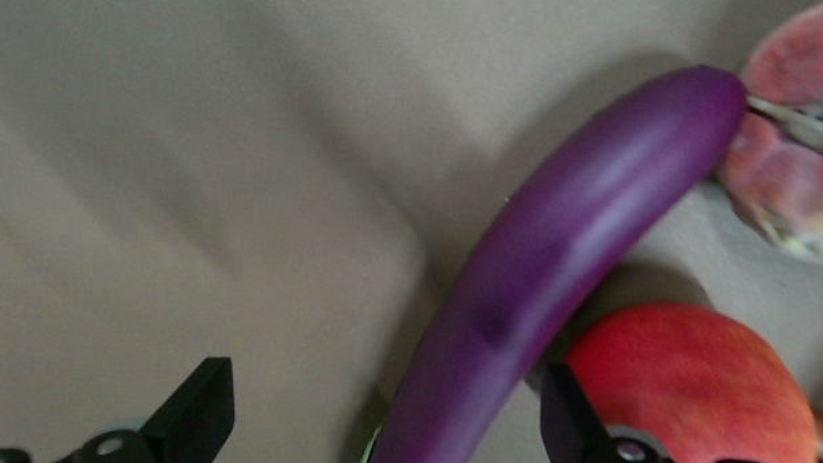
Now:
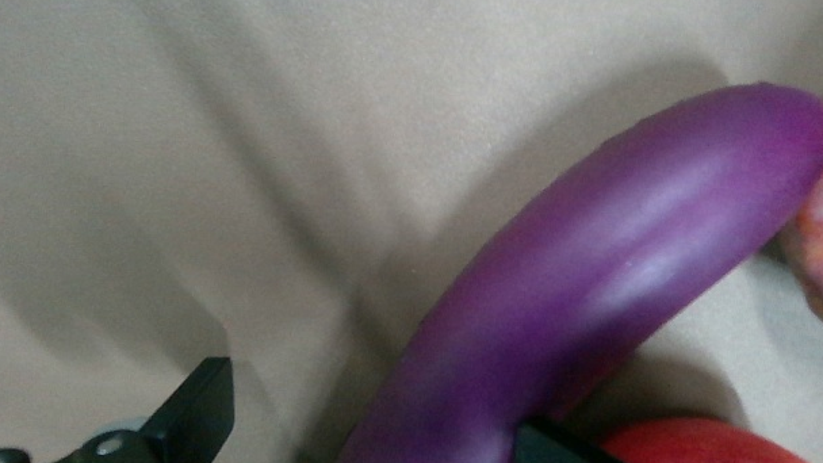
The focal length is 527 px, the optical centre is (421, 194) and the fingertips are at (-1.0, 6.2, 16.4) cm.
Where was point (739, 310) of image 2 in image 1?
[697, 225]
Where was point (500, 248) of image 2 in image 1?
[509, 213]
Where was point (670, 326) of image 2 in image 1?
[645, 243]
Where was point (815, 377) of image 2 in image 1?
[763, 271]
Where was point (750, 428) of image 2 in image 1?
[715, 309]
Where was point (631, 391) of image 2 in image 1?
[622, 287]
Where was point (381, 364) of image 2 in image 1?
[435, 294]
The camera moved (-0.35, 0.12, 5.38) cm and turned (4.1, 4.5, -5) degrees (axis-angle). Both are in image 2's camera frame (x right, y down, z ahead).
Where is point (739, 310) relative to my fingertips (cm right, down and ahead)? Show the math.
In image 1: (697, 225)
Lens distortion: small
Corrected for the turn = (697, 225) rotated by (-4.1, -4.5, 5) degrees = (643, 283)
Shift in x = 643 - 739 = -96 px
Pixels from centre = 643 - 421 = 222 px
Depth = (focal length × move right - pixels from centre × move ahead) / shift = (527 × (-0.35) - 222 × 5.38) / (-96) = (-184.45 - 1194.36) / (-96) = -1378.81 / (-96) = 14.4 cm
Right of the camera ≈ 8.9 cm
Down from the camera ≈ 3.2 cm
Offset = (right, down, depth) - fingertips = (8.9, 3.2, 14.4) - (-1.0, 6.2, 16.4) = (9.9, -3.0, -2.0) cm
Between the fingers? no
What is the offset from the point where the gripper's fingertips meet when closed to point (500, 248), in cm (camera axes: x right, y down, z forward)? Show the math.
In image 1: (509, 213)
Lens distortion: small
Corrected for the turn = (509, 213) rotated by (-4.1, -4.5, 5) degrees = (464, 256)
Shift in x = 464 - 500 = -36 px
Pixels from centre = 464 - 421 = 43 px
Depth = (focal length × move right - pixels from centre × move ahead) / shift = (527 × (-0.35) - 43 × 5.38) / (-36) = (-184.45 - 231.34) / (-36) = -415.79 / (-36) = 11.5 cm
Right of the camera = (x - centre x) × depth / focal length = (500 - 421) × 11.5 / 527 = 1.7 cm
Down from the camera = (y - centre y) × depth / focal length = (248 - 194) × 11.5 / 527 = 1.2 cm
Offset = (right, down, depth) - fingertips = (1.7, 1.2, 11.5) - (-1.0, 6.2, 16.4) = (2.7, -5.0, -4.9) cm
Between the fingers? no
